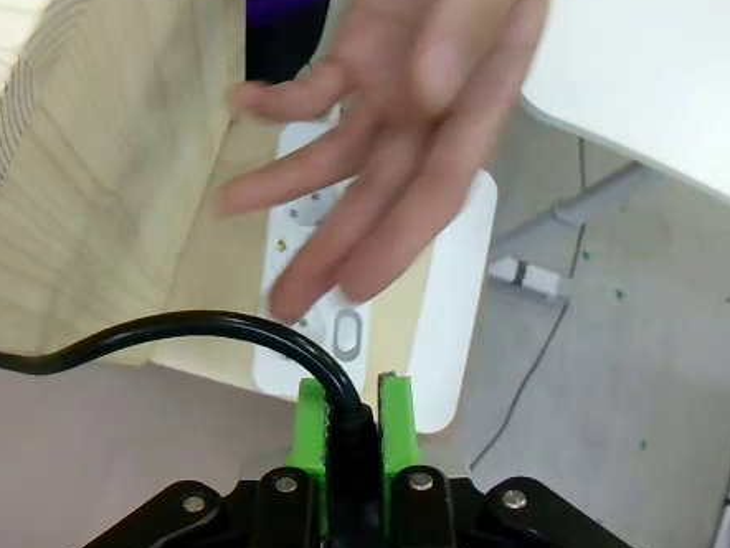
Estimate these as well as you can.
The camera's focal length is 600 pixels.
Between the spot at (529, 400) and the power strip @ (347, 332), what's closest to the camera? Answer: The power strip @ (347, 332)
